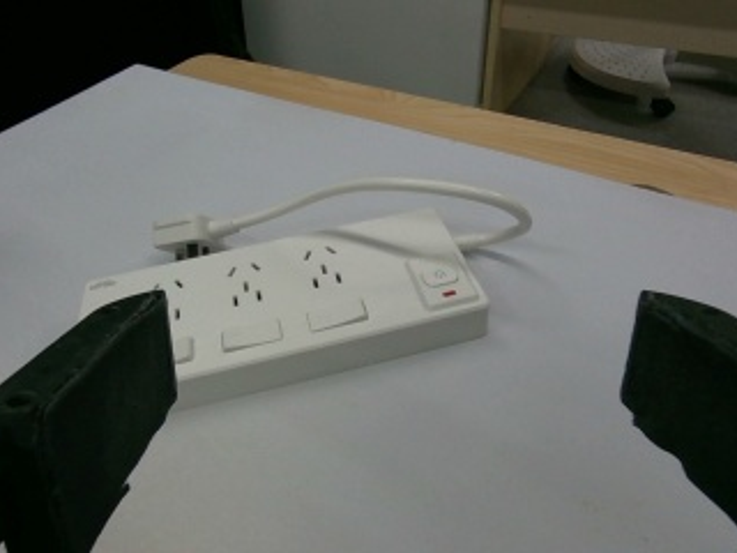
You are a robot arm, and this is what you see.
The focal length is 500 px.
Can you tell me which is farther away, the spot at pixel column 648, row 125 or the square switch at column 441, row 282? The spot at pixel column 648, row 125.
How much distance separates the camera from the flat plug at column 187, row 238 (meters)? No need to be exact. 0.29 meters.
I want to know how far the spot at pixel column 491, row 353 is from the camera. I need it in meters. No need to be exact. 0.26 meters.
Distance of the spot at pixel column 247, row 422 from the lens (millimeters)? 241 millimeters.
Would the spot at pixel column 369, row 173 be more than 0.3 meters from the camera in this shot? Yes.
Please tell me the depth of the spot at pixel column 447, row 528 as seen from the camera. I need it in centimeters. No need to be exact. 20 centimeters.
